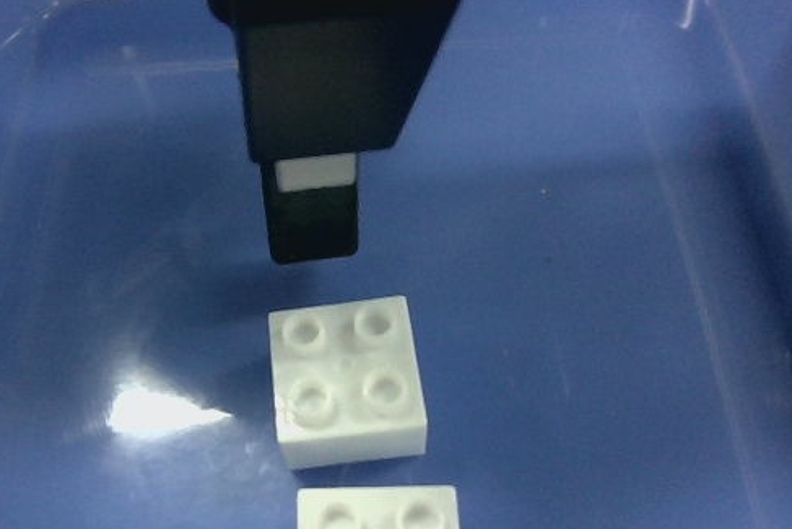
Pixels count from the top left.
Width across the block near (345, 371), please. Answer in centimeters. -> 3.2 cm
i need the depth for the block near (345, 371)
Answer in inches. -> 6.5 in
